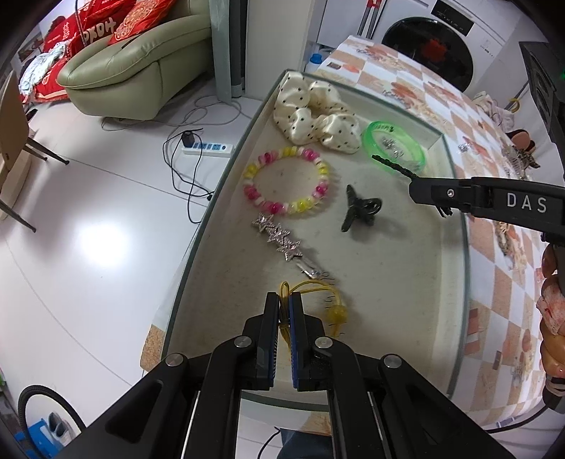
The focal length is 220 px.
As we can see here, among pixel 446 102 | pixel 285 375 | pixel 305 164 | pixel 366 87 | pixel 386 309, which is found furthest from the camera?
pixel 446 102

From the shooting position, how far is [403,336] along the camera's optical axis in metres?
0.143

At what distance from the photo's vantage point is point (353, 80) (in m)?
0.274

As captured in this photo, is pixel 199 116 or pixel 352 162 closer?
pixel 352 162

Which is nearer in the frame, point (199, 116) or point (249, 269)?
point (249, 269)

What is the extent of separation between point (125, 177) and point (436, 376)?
1.133 metres

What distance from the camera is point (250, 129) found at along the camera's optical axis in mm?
161

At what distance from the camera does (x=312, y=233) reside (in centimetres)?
16.4

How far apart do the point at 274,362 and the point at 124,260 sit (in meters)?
0.842

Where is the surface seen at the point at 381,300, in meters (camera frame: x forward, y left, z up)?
(0.152, -0.076, -0.054)

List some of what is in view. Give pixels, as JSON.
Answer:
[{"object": "yellow hair tie", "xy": [320, 300]}]

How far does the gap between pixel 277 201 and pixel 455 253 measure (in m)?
0.171

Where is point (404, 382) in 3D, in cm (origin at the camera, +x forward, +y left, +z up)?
(5.1, -4.0, -5.0)

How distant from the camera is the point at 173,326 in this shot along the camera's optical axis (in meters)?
0.101

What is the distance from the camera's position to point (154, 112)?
735 mm

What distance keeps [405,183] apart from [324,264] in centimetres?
13.0

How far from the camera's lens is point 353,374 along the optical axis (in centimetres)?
5.8

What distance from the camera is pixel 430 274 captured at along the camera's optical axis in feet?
0.547
